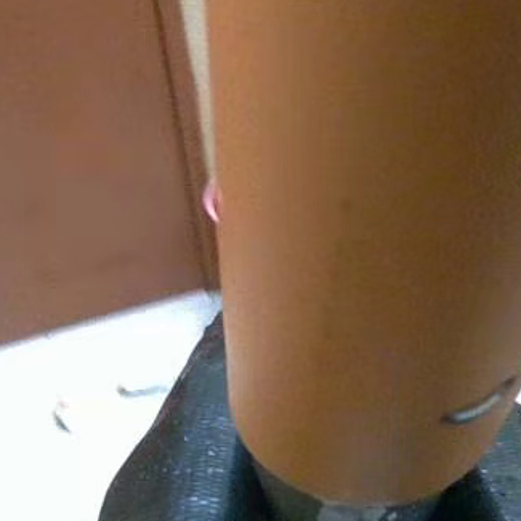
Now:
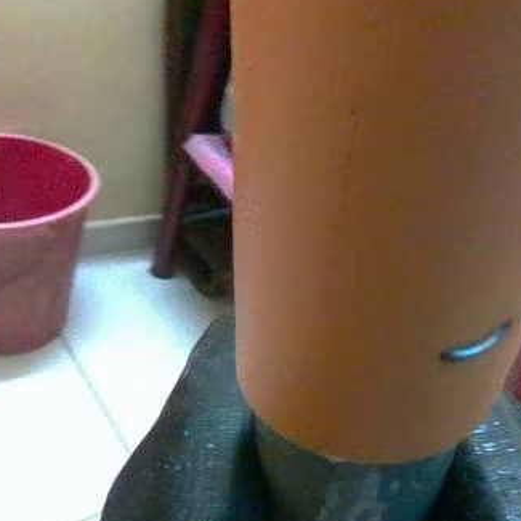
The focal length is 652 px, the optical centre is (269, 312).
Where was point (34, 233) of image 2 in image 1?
hidden
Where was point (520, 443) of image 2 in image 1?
on the gripper
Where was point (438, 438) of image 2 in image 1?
on the gripper
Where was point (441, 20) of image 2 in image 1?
on the gripper
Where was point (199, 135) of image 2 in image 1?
hidden
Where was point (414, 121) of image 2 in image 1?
on the gripper
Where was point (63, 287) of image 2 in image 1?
hidden
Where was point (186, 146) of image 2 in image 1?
hidden
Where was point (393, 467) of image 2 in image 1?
on the gripper
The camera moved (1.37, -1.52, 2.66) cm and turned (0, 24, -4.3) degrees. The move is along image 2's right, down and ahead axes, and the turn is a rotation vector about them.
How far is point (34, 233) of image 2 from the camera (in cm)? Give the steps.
Match in image 1: hidden, so can't triangulate
Depth by eye ≈ 93.3 cm
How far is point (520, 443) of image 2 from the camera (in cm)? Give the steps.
Match in image 1: it moves with the camera, so can't triangulate
Depth by eye ≈ 6.7 cm
